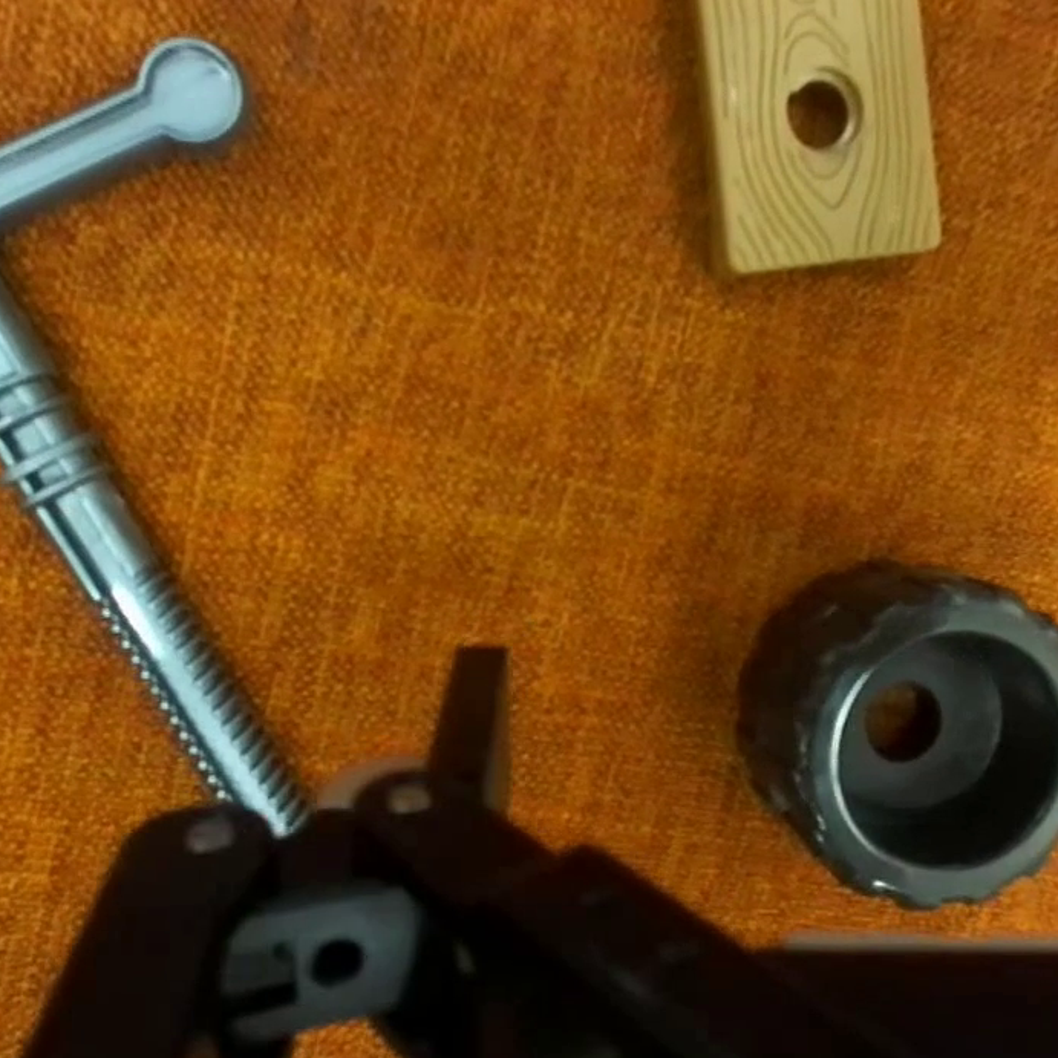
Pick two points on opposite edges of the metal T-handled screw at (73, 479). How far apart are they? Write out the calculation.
Real span ~ 1.3 cm
Opposite edges: (28, 509), (103, 461)
Span in the image = sqrt((103 - 28)**2 + (509 - 461)**2) = 89 px
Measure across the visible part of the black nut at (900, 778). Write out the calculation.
Real span ~ 5.4 cm
Opposite edges: (868, 891), (958, 576)
Span in the image = sqrt((958 - 868)**2 + (891 - 576)**2) = 328 px
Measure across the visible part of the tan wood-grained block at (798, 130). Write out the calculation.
Real span ~ 3.9 cm
Opposite edges: (709, 137), (929, 122)
Span in the image = sqrt((929 - 709)**2 + (137 - 122)**2) = 221 px
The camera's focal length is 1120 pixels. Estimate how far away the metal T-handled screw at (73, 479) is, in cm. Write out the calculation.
Depth = focal length * real span / span in the image = 1120 * 1.3 / 89 = 16.4 cm
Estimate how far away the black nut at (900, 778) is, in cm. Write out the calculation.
Depth = focal length * real span / span in the image = 1120 * 5.4 / 328 = 18.4 cm
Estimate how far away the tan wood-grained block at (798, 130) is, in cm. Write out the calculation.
Depth = focal length * real span / span in the image = 1120 * 3.9 / 221 = 19.8 cm
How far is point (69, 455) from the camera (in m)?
0.167
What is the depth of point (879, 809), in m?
0.200
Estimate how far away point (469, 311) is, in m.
0.187
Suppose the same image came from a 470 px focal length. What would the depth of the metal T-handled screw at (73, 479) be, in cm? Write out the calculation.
Depth = focal length * real span / span in the image = 470 * 1.3 / 89 = 6.9 cm
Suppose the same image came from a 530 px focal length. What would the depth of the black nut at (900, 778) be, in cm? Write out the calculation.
Depth = focal length * real span / span in the image = 530 * 5.4 / 328 = 8.7 cm
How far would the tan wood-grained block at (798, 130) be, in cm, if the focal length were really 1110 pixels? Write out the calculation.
Depth = focal length * real span / span in the image = 1110 * 3.9 / 221 = 19.6 cm
